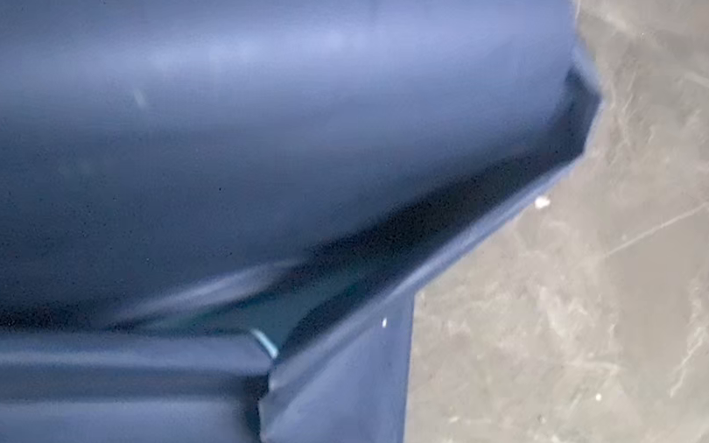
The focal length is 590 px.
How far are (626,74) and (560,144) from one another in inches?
5.90

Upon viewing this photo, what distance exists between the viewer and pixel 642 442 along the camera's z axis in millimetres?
170

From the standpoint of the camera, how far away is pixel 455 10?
0.292ft

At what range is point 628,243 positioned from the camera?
0.199m

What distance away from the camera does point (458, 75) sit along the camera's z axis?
3.58 inches

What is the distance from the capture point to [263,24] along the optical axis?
3.07 inches

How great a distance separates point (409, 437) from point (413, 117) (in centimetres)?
8.8

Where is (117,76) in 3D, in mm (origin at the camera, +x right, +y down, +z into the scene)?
(-26, -15, 72)

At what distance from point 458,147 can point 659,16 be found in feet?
0.702

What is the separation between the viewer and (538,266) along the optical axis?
182 mm

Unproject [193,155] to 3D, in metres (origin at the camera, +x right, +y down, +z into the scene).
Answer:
(-0.020, -0.008, 0.079)

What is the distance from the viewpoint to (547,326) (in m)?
0.174

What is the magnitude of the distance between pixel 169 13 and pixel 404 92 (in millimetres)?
32

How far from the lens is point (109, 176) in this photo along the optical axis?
0.256 ft

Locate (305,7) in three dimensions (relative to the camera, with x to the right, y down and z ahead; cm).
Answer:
(-0.6, -2.6, 8.0)

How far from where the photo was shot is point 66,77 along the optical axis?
0.071 meters
